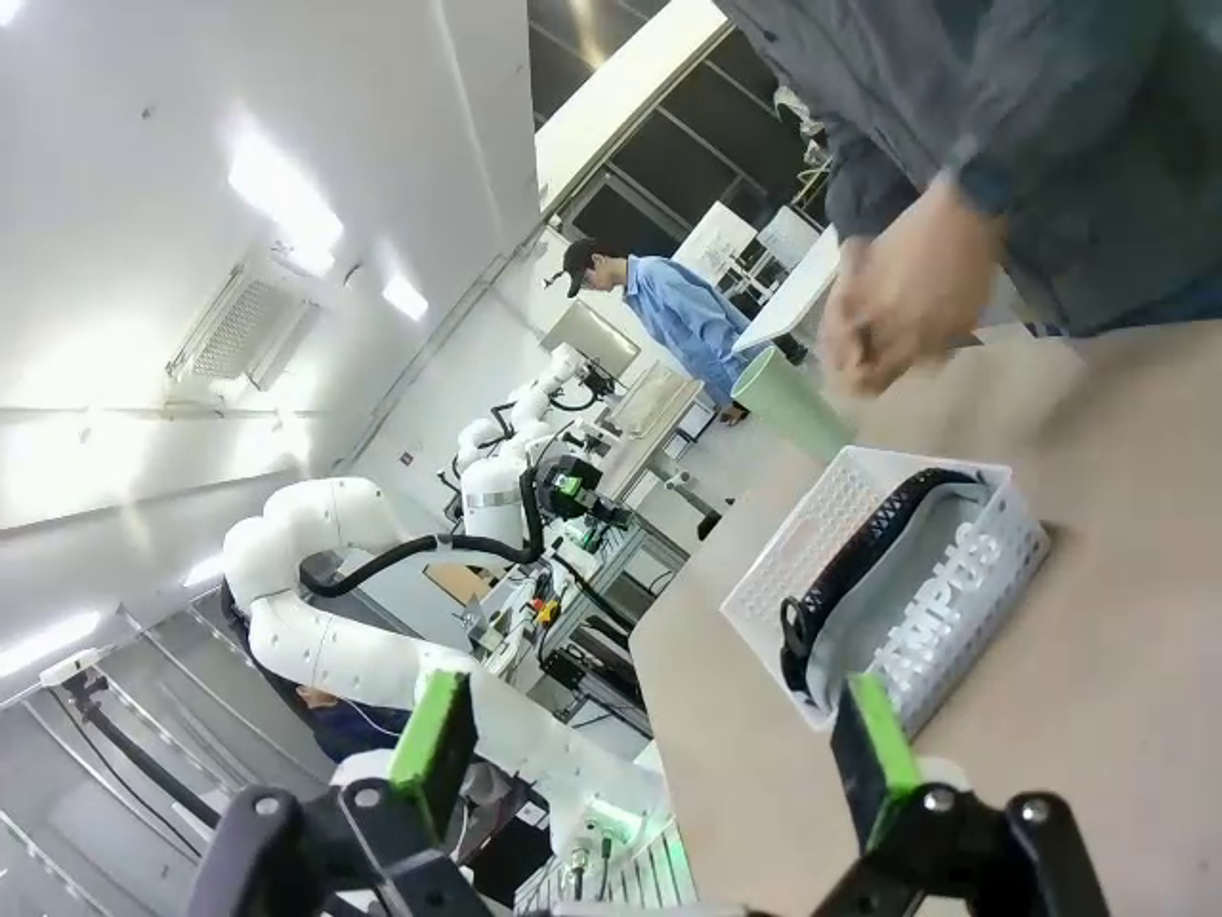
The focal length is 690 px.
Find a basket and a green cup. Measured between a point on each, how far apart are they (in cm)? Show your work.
Basket: at (940, 616), depth ≈ 40.9 cm
Green cup: at (774, 390), depth ≈ 85.0 cm
Difference across the image ≈ 19.6 cm
Depth difference = 85.0 − 40.9 = 44.1 cm
Straight-line distance = √(difference across the image² + depth difference²) = √(19.6² + 44.1²) = 48.3 cm
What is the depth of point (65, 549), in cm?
231.5
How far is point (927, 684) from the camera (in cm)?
41.3
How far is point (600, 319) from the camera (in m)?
5.53
